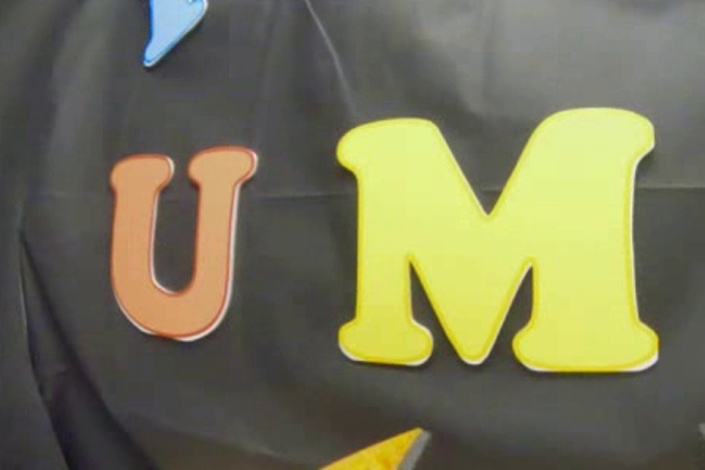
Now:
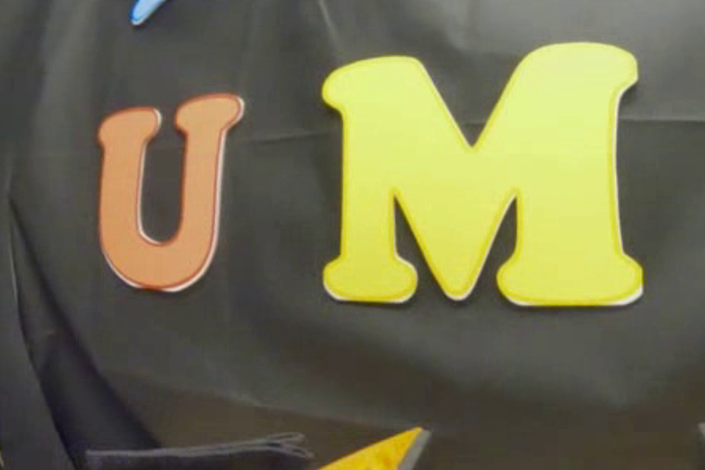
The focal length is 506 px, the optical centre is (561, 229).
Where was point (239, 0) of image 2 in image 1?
[252, 48]
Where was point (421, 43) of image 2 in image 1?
[435, 104]
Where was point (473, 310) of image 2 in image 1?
[489, 374]
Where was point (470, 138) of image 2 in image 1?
[486, 205]
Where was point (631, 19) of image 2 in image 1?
[646, 80]
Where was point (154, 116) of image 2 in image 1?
[166, 164]
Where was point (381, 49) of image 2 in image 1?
[396, 110]
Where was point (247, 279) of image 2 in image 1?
[262, 335]
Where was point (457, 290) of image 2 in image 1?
[473, 355]
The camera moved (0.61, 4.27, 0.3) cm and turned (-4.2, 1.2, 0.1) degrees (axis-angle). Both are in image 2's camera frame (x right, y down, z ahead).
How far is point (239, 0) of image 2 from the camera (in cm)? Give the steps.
Match in image 1: (252, 48)
Lens distortion: too large to triangulate
Estimated depth: about 59.4 cm
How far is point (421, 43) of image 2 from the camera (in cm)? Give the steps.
Match in image 1: (435, 104)
Lens distortion: too large to triangulate
Estimated depth: about 57.0 cm
